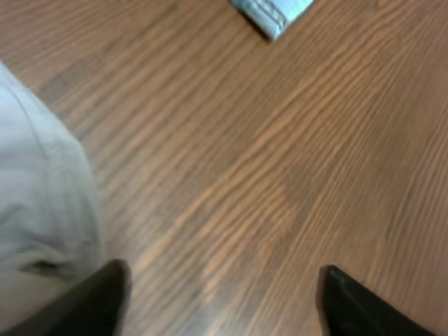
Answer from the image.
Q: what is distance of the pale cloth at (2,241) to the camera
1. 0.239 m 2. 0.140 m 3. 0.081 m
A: 2.
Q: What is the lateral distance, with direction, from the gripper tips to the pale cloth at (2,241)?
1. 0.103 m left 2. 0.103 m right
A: 1.
